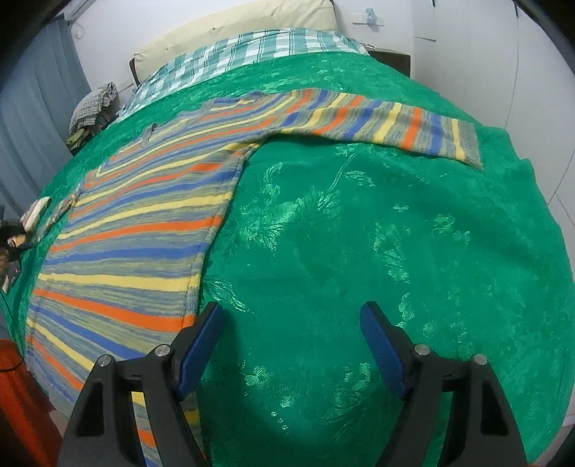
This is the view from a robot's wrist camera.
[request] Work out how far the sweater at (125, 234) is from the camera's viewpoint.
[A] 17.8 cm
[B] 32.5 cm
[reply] [A] 17.8 cm
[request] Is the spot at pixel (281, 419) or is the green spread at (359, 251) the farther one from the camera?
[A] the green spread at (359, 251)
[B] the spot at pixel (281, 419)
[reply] [A] the green spread at (359, 251)
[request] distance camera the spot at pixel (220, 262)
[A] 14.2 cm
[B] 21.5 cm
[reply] [A] 14.2 cm
